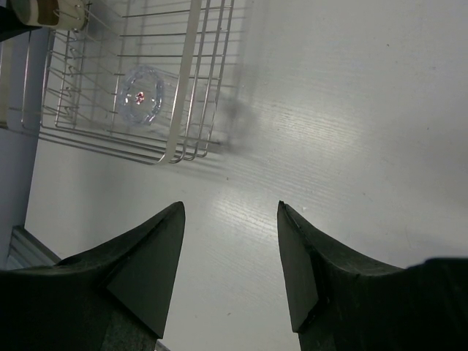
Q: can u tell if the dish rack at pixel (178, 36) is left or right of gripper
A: left
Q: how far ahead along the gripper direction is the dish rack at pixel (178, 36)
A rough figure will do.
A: approximately 0.35 metres
